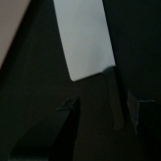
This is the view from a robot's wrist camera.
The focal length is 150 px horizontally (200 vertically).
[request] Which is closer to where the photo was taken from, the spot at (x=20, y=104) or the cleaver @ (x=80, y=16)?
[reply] Comparing the spot at (x=20, y=104) with the cleaver @ (x=80, y=16), the nearer to the camera is the cleaver @ (x=80, y=16).
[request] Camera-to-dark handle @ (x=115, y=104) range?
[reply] The dark handle @ (x=115, y=104) is at a depth of 15.2 cm.
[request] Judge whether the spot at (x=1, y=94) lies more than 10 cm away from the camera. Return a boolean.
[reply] true
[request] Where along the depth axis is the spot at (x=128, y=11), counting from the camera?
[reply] Along the camera's viewing axis, the spot at (x=128, y=11) is 13.8 cm out.
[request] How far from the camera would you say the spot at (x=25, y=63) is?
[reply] Seen from the camera, the spot at (x=25, y=63) lies at a depth of 17.8 cm.
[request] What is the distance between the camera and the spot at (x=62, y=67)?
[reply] In camera coordinates, the spot at (x=62, y=67) has a depth of 16.6 cm.
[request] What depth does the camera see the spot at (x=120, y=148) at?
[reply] From the lens, the spot at (x=120, y=148) is about 16.2 cm away.
